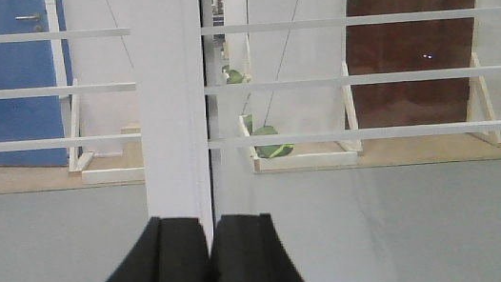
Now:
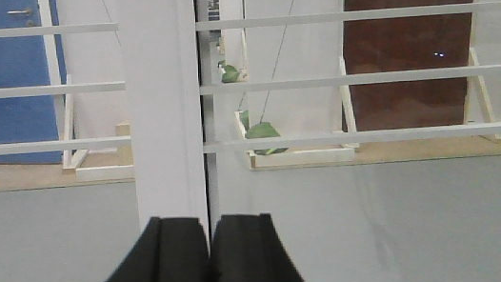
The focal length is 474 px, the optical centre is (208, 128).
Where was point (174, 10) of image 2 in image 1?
[180, 14]
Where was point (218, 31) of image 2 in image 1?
[222, 36]
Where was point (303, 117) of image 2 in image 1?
[306, 120]
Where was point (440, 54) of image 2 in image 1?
[442, 57]
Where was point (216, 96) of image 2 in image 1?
[221, 96]
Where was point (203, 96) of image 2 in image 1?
[208, 96]
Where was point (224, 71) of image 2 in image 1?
[228, 76]
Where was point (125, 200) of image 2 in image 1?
[130, 202]
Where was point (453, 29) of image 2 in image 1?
[455, 33]
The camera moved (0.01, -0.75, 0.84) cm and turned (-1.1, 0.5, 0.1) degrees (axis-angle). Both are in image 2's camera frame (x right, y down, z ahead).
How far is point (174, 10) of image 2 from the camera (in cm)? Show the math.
Same point in image 1: (180, 14)
Lens distortion: small
With the camera's turn undone = (180, 14) rotated by (1.1, -0.5, -0.1) degrees = (175, 4)
Shift in y = 4 − 10 = -6 px, too small to triangulate
Depth ≈ 47.8 cm
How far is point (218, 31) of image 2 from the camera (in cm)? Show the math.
Same point in image 1: (222, 36)
Lens distortion: small
With the camera's turn undone = (222, 36) rotated by (1.1, -0.5, -0.1) degrees = (218, 27)
Shift in y = 27 − 31 = -4 px, too small to triangulate
Depth ≈ 48.9 cm
